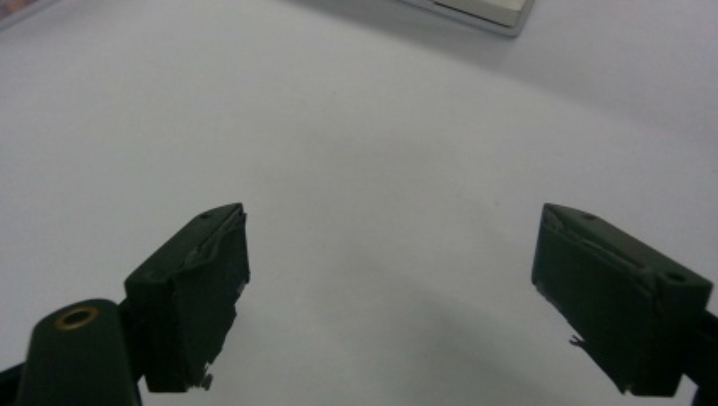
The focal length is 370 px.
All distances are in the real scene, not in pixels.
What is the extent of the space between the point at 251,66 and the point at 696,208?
0.714 feet

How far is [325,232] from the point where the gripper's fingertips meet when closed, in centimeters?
3.7

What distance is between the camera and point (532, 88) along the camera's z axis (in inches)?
7.66

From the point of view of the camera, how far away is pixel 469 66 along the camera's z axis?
20.1cm

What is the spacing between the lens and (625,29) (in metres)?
0.232

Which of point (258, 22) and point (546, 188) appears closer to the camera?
point (546, 188)

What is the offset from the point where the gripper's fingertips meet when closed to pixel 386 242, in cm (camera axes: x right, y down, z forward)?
(0.2, 0.9, 2.9)

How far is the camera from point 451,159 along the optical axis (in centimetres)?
16.5

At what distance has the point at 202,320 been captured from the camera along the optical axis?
0.228 ft

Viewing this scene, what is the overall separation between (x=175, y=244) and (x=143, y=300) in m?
0.014

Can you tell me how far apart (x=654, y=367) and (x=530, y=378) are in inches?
2.37

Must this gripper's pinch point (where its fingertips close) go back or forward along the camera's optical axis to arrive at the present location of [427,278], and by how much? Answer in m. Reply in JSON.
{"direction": "forward", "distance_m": 0.022}

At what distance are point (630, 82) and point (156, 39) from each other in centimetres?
26.2

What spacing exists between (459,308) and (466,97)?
110 mm

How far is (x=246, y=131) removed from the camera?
0.167 m

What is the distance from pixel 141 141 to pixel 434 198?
0.129 meters

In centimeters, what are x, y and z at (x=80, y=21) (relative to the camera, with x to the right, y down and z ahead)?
(-15.3, -10.0, 20.1)

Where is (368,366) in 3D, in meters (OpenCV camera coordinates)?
(0.003, 0.052, 0.117)

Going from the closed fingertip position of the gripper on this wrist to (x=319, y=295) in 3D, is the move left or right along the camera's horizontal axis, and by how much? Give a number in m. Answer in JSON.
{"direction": "left", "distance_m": 0.023}

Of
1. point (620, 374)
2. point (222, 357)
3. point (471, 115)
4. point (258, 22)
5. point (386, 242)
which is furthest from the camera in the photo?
point (258, 22)

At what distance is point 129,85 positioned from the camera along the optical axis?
0.582 ft

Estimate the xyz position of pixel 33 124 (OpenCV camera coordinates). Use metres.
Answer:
(-0.143, -0.035, 0.161)

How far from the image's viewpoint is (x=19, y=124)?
161 millimetres

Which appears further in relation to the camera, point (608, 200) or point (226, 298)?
point (608, 200)

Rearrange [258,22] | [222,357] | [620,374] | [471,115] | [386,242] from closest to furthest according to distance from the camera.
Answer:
[620,374], [222,357], [386,242], [471,115], [258,22]

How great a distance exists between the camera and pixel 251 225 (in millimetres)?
141

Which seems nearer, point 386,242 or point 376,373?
point 376,373
